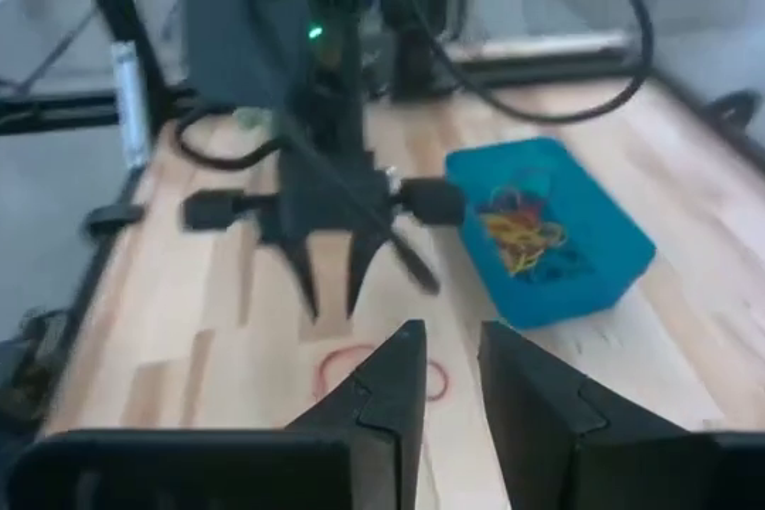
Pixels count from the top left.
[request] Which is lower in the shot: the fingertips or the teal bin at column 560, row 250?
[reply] the fingertips
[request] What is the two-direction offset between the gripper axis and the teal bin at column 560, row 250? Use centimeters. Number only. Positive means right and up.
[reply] (+13.4, -9.5)
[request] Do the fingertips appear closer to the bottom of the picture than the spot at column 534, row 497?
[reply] no
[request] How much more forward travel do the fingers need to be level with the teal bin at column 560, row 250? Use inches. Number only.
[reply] 13.0
